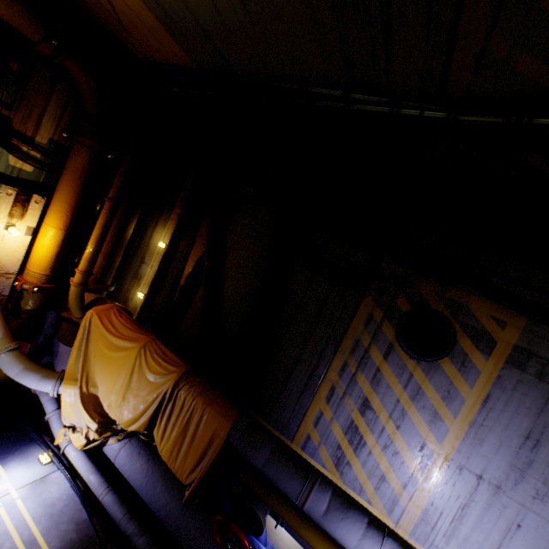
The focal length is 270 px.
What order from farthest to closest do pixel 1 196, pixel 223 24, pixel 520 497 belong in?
pixel 1 196, pixel 520 497, pixel 223 24

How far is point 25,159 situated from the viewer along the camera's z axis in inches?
195

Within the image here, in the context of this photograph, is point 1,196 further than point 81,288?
No

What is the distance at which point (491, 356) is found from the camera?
3.95 metres

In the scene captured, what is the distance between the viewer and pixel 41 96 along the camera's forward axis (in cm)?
477

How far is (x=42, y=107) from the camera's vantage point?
4840 millimetres

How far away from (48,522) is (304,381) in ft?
14.1

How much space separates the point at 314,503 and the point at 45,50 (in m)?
7.52

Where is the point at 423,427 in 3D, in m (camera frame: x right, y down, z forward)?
(2.27, 2.33, 4.18)

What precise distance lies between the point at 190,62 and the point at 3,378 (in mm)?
7010

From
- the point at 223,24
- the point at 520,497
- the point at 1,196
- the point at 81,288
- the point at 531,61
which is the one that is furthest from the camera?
the point at 81,288

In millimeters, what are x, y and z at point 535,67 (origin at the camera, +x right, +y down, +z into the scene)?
(2089, -1657, 2195)

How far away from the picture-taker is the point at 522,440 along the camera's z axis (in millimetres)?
3713

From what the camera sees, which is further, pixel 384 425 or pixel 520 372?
pixel 384 425

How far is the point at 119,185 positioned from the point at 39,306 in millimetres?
2948

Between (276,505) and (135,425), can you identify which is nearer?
(276,505)

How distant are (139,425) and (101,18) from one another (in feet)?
22.3

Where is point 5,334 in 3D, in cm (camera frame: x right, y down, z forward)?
(-478, 108, 488)

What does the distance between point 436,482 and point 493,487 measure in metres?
0.70

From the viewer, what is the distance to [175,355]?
4.94 metres

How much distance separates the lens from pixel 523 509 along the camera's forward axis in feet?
11.9

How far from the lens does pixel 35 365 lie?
16.3ft

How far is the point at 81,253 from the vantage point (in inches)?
236
